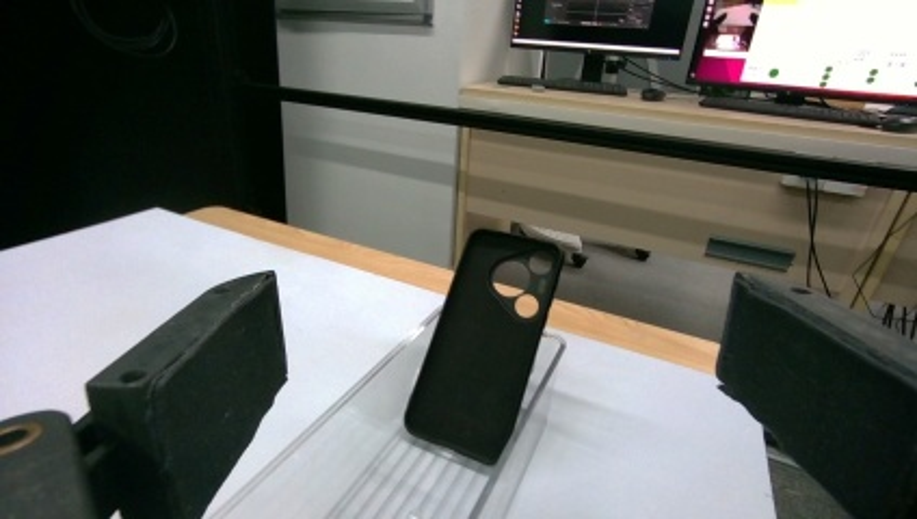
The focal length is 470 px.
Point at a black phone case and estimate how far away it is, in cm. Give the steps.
Position in the image: (472, 379)
Opposite edges: (450, 445), (525, 238)
Span in pixels = √((525 − 450)² + (445 − 238)²) = 220 px
Physical span ≈ 16.1 cm
Depth = focal length × physical span / span in pixels = 470 × 16.1 / 220 = 34.4 cm
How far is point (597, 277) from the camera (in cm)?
200.8
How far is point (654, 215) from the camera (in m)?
1.406
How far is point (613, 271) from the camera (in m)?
2.075
